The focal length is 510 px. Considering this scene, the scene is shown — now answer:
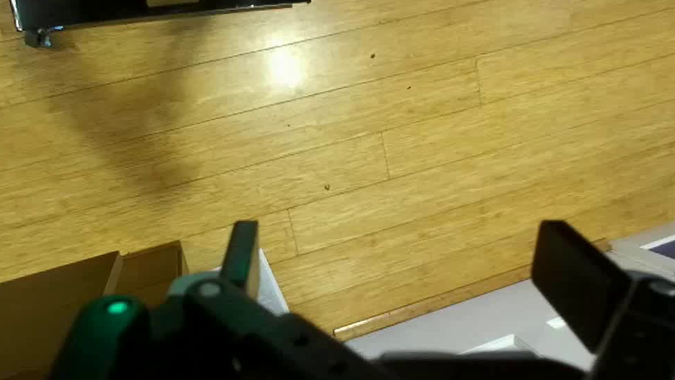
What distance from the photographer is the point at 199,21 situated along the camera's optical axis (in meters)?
1.21

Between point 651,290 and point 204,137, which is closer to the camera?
point 651,290

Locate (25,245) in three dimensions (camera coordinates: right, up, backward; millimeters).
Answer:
(-750, -133, -1176)

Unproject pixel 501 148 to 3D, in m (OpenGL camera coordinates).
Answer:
(0.476, 0.121, -1.545)

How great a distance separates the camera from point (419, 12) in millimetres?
1385

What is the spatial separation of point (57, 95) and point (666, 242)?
184.4 cm

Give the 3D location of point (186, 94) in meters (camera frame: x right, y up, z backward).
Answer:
(-0.371, 0.235, -1.232)

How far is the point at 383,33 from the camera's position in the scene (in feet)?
4.47

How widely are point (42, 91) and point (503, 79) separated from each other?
47.79 inches

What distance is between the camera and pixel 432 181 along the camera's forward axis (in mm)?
1494

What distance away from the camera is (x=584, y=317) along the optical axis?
13.9cm

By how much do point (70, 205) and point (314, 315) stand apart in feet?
2.33

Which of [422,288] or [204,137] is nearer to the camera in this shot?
[204,137]

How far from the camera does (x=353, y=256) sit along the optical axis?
1.46 meters

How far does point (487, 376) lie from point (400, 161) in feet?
4.49

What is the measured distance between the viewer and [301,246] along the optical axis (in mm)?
1402

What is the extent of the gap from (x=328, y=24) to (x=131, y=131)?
564 millimetres

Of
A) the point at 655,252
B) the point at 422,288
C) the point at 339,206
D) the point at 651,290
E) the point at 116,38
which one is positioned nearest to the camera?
the point at 651,290

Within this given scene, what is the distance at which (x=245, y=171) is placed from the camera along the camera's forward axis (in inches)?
51.76

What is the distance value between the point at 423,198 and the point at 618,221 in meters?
0.70

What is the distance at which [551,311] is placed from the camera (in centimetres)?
149.0

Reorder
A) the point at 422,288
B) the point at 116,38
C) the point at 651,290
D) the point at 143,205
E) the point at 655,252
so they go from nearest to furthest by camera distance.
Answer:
1. the point at 651,290
2. the point at 116,38
3. the point at 143,205
4. the point at 422,288
5. the point at 655,252

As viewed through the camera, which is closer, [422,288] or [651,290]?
[651,290]
